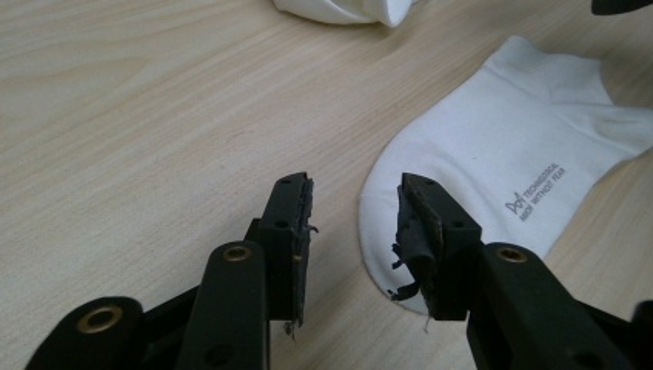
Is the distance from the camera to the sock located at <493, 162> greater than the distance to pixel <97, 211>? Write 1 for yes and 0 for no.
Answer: 1
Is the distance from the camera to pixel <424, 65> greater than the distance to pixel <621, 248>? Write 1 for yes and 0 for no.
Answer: 1
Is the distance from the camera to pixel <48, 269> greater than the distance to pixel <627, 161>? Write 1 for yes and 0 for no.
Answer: 0
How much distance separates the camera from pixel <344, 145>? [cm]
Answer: 15.1 cm.
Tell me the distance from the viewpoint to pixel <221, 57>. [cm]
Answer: 16.3 cm.
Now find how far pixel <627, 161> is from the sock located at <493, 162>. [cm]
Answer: 8.5 cm.
